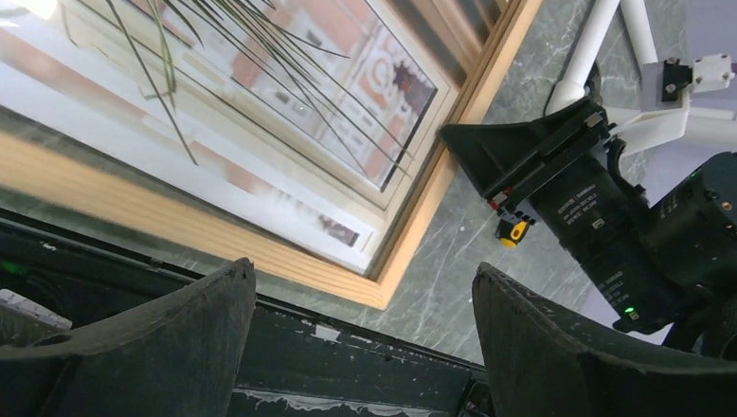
Under 18cm from the camera, pixel (702, 286)? Return a boolean. -> false
Say the depth of pixel (669, 144). In centimetres, please. -> I'd estimate 86.5cm.
How much is the distance from pixel (702, 286) to pixel (282, 30) in centimetres? -> My estimate is 28.7cm.
What distance is pixel (259, 66) from the camera at in centimetres? -> The depth is 25.0cm.
Pixel (67, 52) is how far from the camera in centimetres? -> Depth: 19.2cm.
